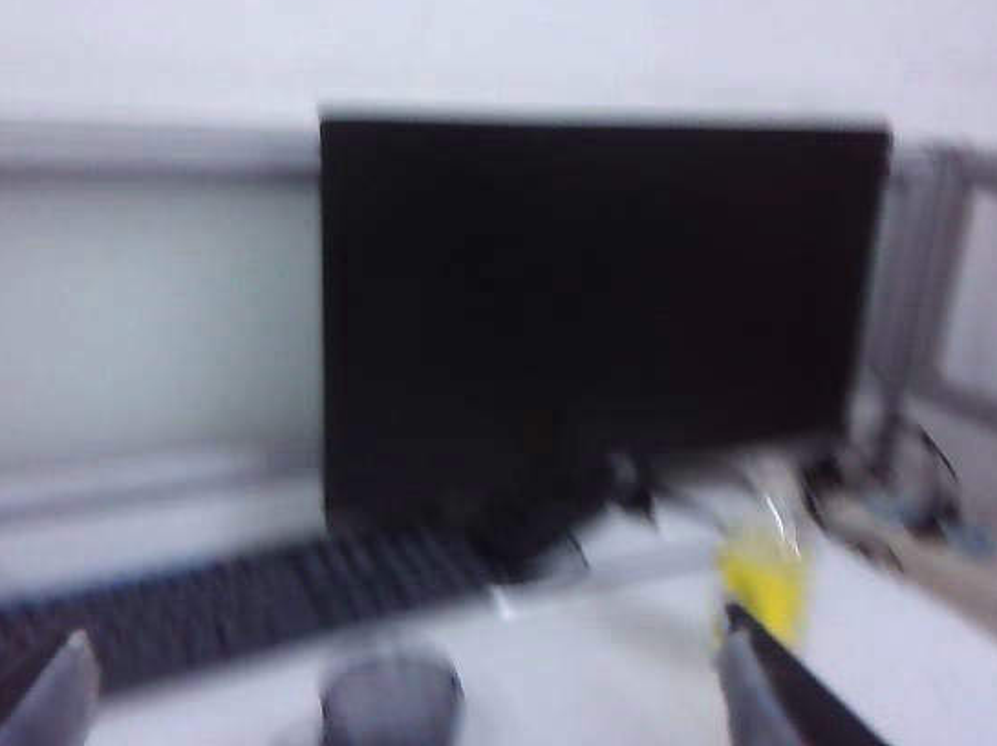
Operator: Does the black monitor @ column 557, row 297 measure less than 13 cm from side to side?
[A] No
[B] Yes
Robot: A
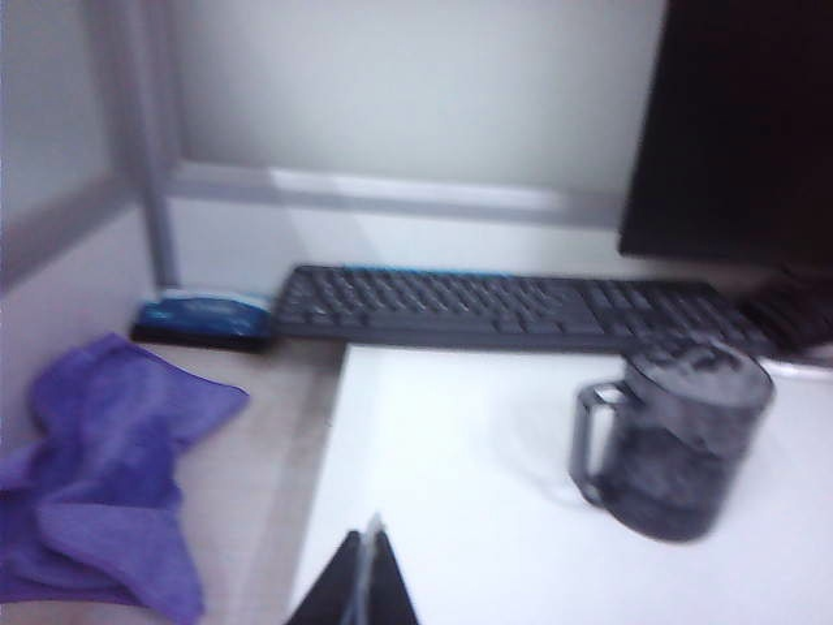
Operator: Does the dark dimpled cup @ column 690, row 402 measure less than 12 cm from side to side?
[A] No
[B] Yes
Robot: B
